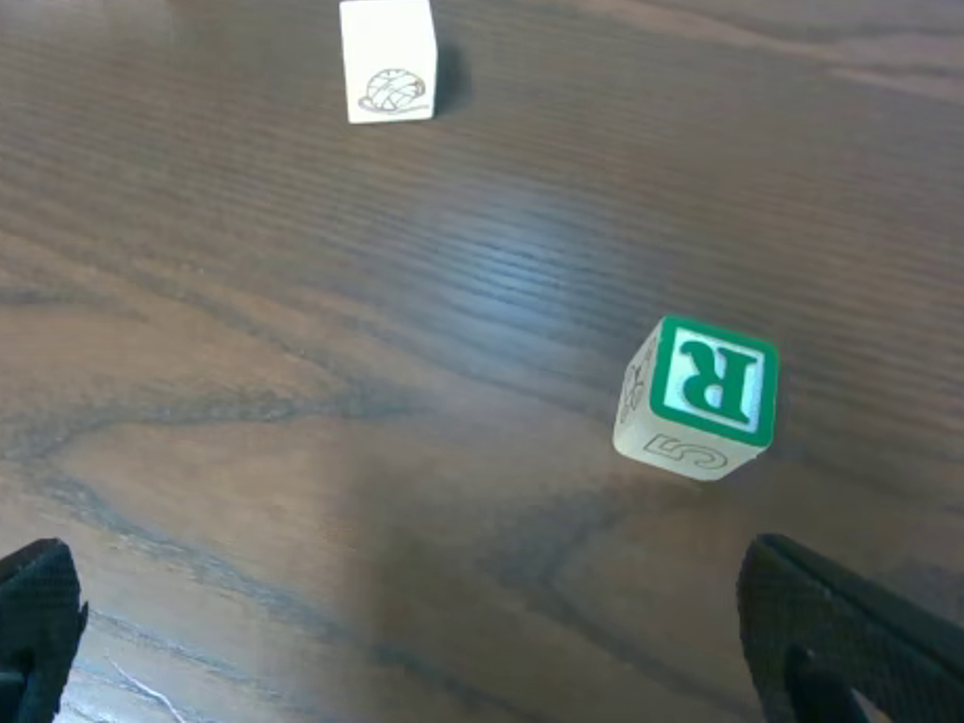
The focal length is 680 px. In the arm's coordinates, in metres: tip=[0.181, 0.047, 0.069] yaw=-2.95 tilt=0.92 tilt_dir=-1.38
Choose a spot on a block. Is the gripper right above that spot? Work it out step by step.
Block: at (694, 418)
Going straight down, the gripper lands at: (397, 642)
Gap right in the image ≈ 0.071 m
Gap up in the image ≈ 0.047 m
Image right, in the arm's axes = (cos(yaw), sin(yaw)) = (cos(-2.95), sin(-2.95)) = (-0.982, -0.190)
Image up, in the arm's axes = (-sin(yaw), cos(yaw)) = (0.190, -0.982)
Move = gap right × image right + gap up × image up = 0.071 × (-0.982, -0.190) + 0.047 × (0.190, -0.982) = (-0.061, -0.060) m
Goal = tip + move = (0.181, 0.047) + (-0.061, -0.060) = (0.120, -0.013) m
Length of the move = √((-0.061)² + (-0.060)²) = 0.086 m
Lined up (within 0.02 m)? 0.086 ≥ 0.02, so no
